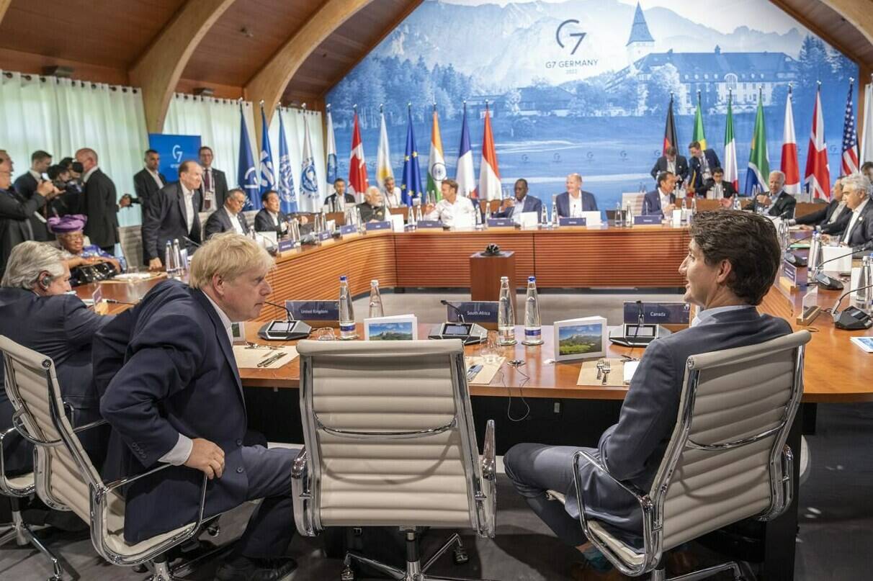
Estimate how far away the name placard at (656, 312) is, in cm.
289.1
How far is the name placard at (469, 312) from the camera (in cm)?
315.4
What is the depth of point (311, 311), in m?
3.334
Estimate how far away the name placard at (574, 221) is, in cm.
715.2
